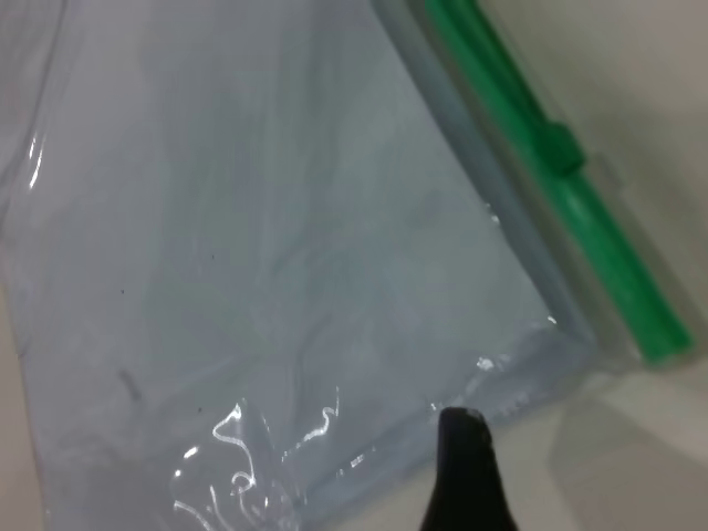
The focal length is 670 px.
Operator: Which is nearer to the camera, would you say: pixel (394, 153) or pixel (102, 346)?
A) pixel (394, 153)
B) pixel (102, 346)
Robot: A
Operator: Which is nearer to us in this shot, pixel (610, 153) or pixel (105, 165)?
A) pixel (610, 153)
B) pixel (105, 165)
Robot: A
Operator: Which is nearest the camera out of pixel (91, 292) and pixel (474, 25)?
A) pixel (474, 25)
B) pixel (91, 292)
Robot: A
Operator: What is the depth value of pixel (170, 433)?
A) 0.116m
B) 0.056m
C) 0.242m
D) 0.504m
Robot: C
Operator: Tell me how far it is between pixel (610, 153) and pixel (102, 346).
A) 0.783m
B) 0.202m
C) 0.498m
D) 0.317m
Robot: B
